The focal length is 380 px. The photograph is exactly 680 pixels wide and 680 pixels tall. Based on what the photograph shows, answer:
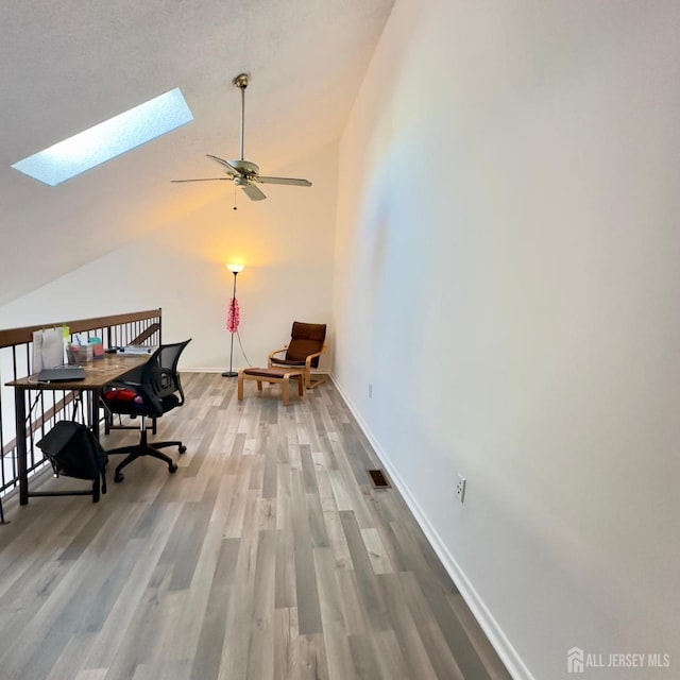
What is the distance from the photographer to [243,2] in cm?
226

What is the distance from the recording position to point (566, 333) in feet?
3.83

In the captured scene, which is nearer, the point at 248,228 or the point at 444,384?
the point at 444,384

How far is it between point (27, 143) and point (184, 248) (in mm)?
3391

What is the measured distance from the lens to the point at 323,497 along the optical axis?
251 centimetres

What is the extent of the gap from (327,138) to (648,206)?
545 cm

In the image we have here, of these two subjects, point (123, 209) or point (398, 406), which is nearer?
point (398, 406)

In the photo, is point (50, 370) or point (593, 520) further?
point (50, 370)

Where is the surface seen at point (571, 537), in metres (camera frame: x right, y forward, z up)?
(0.69, 1.12, -0.58)

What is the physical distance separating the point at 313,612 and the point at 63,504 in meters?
1.73

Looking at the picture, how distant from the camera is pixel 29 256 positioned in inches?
161

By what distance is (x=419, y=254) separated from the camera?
7.98 feet

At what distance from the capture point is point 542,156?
1312 millimetres

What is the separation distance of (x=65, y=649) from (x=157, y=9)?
9.71 feet

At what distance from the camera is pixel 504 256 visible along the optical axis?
151 cm

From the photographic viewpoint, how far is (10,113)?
7.27ft

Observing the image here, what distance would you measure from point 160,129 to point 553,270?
3.39 metres

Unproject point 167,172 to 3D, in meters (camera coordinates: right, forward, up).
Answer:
(-1.83, 4.01, 1.78)

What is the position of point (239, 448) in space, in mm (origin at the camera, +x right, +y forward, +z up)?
(-859, 3230, -931)

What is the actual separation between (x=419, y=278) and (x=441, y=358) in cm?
62

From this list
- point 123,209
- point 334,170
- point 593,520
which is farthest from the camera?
point 334,170

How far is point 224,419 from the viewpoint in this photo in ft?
13.0

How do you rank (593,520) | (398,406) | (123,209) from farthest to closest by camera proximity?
(123,209) → (398,406) → (593,520)
